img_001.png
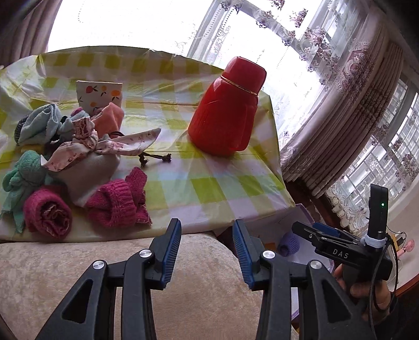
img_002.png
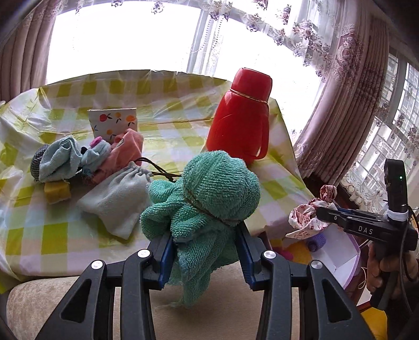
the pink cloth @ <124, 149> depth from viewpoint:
249 mm.
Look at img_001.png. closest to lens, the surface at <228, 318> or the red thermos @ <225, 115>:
The surface at <228, 318>.
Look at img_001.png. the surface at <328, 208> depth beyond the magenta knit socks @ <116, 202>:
1417 mm.
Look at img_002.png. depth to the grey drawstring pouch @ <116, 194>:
191 mm.
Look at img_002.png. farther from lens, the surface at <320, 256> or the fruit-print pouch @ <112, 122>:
The surface at <320, 256>.
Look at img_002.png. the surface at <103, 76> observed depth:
429 mm.
